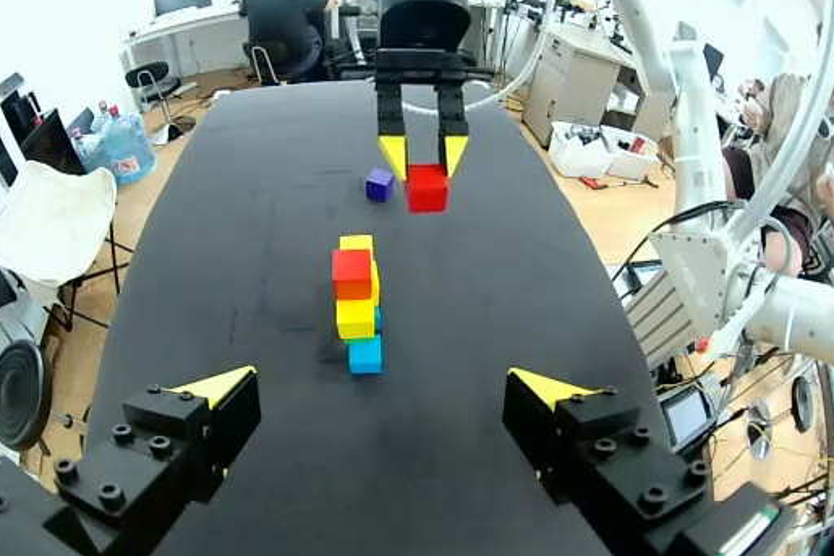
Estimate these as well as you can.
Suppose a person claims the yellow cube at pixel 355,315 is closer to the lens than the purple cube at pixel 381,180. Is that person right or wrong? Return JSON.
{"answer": "right"}
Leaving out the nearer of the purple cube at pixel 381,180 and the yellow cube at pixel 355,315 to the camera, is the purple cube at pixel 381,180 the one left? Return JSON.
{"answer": "yes"}
